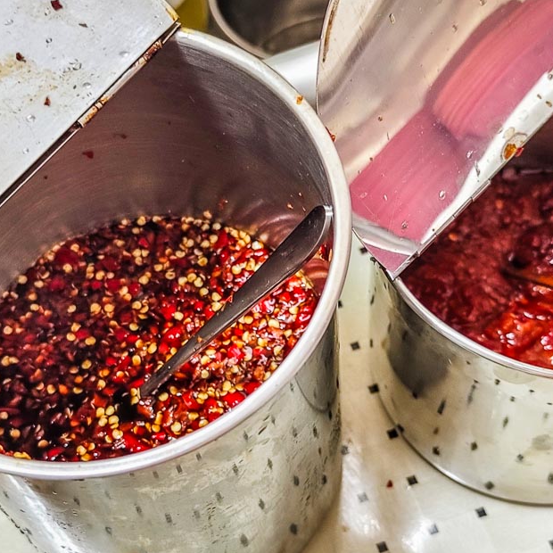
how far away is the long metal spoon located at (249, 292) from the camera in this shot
About 0.457 m
